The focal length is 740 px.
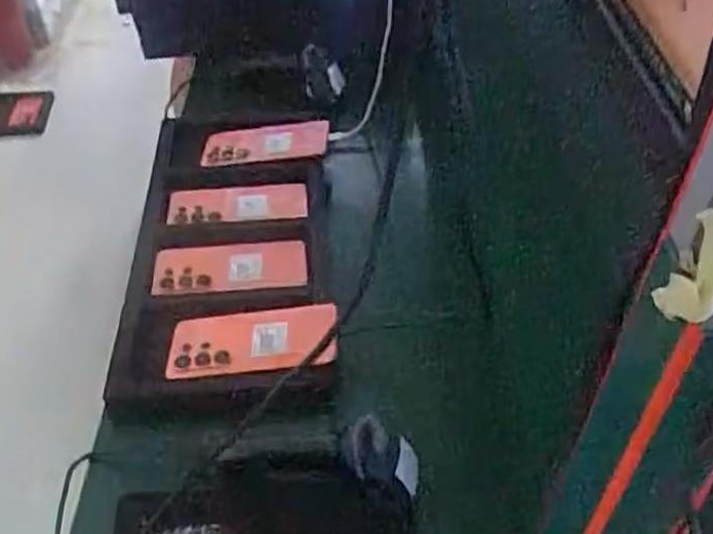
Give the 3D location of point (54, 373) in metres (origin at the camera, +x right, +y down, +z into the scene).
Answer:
(-0.732, 0.259, 1.815)

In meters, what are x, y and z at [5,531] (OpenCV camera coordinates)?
(-0.789, 0.596, 1.684)

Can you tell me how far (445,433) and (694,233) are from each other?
37.1cm

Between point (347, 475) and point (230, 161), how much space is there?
1.653ft

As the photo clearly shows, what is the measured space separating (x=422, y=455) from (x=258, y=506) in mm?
143

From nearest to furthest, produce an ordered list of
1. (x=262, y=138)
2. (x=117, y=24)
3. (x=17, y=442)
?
(x=262, y=138) → (x=17, y=442) → (x=117, y=24)

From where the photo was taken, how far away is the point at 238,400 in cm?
70.3

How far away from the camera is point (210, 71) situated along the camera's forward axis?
4.287 ft

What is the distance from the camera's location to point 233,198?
3.045 feet

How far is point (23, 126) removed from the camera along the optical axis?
2.356 m

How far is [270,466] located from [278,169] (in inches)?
18.40

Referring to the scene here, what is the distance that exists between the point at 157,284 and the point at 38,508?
1195mm

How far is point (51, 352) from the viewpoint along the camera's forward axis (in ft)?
6.019

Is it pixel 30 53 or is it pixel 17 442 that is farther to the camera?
pixel 30 53

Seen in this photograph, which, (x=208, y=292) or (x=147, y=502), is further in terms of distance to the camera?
(x=208, y=292)

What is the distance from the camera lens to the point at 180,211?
0.900 metres

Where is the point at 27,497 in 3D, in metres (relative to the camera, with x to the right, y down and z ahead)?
(-0.755, 0.529, 1.715)

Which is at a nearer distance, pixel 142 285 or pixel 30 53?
pixel 142 285

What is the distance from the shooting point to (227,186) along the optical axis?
0.938m

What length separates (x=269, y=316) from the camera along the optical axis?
755mm

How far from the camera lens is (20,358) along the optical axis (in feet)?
5.968

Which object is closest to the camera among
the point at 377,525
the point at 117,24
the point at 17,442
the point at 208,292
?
the point at 377,525

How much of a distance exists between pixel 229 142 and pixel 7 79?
175.5 cm
